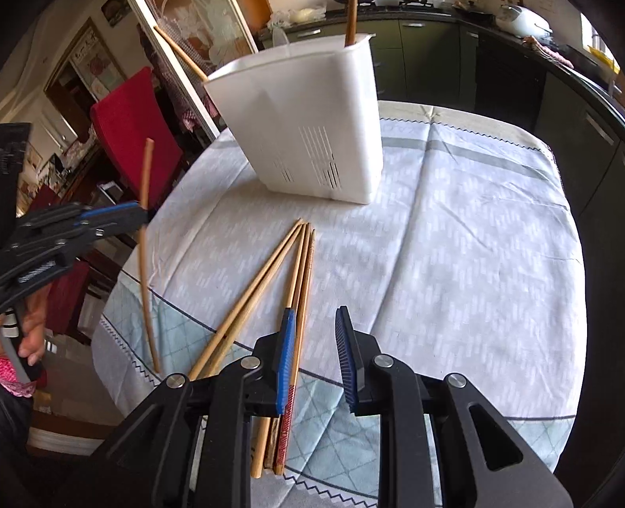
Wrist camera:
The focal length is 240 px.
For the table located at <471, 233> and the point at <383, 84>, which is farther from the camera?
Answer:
point at <383, 84>
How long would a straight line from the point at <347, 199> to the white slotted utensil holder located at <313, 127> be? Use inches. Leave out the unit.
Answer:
3.5
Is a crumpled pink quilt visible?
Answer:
no
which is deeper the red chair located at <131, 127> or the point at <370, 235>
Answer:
red chair located at <131, 127>
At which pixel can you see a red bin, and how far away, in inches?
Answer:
not found
